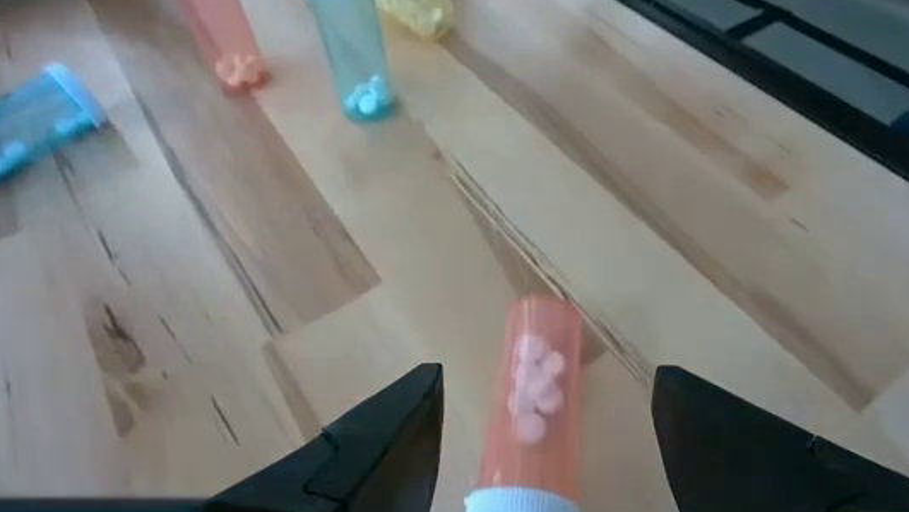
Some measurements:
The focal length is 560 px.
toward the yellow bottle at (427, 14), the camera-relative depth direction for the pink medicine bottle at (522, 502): farther
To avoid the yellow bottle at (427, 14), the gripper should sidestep right.
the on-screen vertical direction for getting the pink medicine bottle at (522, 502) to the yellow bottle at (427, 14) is up
